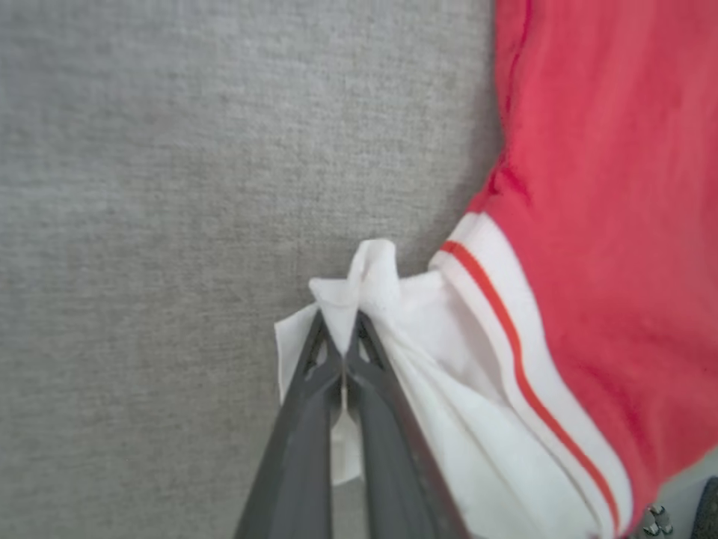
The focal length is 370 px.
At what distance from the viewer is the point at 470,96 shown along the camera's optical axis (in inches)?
3.80

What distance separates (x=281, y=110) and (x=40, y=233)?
5.8 cm

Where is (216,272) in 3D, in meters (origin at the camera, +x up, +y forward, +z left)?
(-0.001, 0.084, 0.033)

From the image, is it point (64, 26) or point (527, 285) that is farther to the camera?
point (527, 285)

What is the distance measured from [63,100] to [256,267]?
5.2cm

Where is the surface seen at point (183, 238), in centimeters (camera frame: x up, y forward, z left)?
(0.7, 8.0, 3.9)

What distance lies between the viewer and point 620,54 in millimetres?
103

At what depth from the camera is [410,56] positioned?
0.090 metres

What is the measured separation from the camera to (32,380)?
3.04 inches

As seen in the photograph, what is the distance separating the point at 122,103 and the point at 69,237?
0.100ft

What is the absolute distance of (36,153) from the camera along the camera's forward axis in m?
0.069

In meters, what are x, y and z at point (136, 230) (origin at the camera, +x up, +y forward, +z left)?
(0.009, 0.077, 0.048)

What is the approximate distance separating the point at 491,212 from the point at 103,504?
4.85 inches

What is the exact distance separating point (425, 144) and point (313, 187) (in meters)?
0.032

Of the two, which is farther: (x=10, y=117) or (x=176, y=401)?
(x=176, y=401)

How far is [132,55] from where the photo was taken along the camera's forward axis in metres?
0.072

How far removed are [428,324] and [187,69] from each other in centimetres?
8.2

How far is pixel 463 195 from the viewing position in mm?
100

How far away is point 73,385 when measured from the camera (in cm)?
8.0

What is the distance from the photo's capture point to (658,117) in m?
0.113
